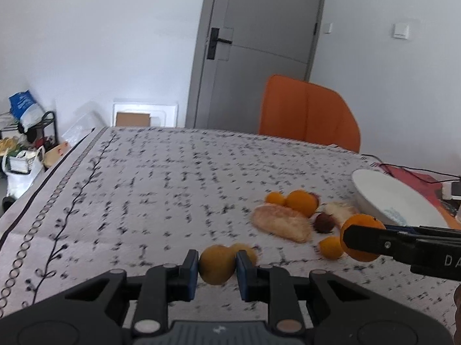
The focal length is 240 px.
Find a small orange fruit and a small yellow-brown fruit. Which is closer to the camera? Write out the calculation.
Small orange fruit: at (299, 200), depth ≈ 27.4 cm
Small yellow-brown fruit: at (218, 259), depth ≈ 13.3 cm
Depths: 13.3 < 27.4
Closer: small yellow-brown fruit
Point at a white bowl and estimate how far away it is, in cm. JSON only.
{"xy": [384, 197], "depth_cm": 36.9}
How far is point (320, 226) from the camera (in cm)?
26.9
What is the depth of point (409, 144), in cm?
83.8
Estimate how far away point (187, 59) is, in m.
1.447
